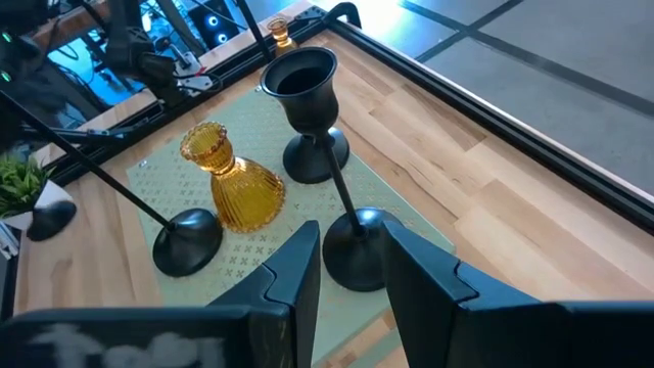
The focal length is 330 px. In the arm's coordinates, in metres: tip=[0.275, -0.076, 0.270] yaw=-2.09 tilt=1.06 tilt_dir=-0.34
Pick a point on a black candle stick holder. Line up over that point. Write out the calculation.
Black candle stick holder: pixel (296, 78)
Spot straight below the gripper: below the image
Offset right in the image ≈ -0.017 m
Offset up in the image ≈ 0.068 m
Image right, in the arm's axes = (cos(yaw), sin(yaw)) = (cos(-2.09), sin(-2.09)) = (-0.496, -0.868)
Image up, in the arm's axes = (-sin(yaw), cos(yaw)) = (0.868, -0.496)
Move = offset right * image right + offset up * image up = -0.017 * (-0.496, -0.868) + 0.068 * (0.868, -0.496) = (0.067, -0.019) m
New position = tip + move = (0.275, -0.076) + (0.067, -0.019) = (0.342, -0.095) m
Length of the move = sqrt(0.067^2 + (-0.019)^2) = 0.070 m
Lined up before the move (within 0.02 m)? 0.070 >= 0.02, so no
